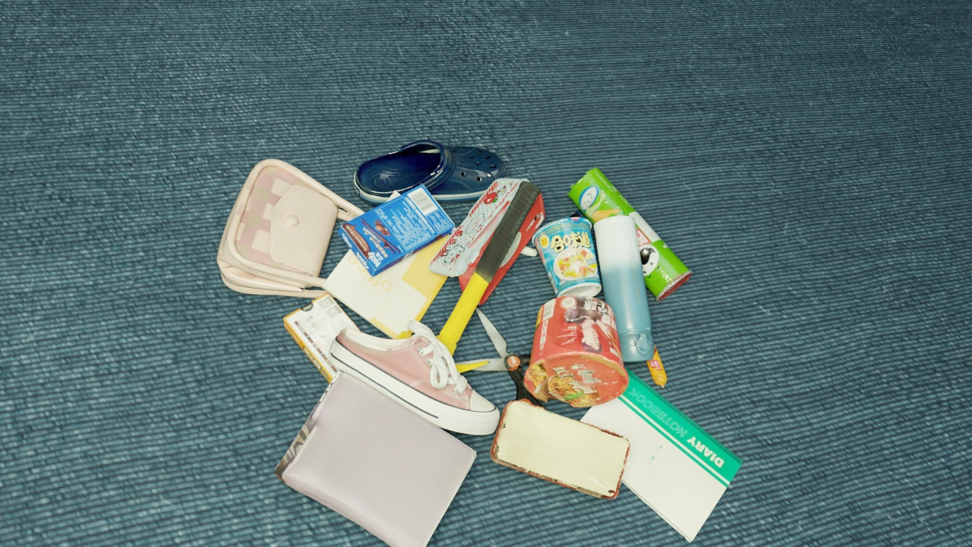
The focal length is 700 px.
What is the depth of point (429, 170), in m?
1.08
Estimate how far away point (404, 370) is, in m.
0.85
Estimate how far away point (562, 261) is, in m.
1.03
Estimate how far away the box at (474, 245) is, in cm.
107.0
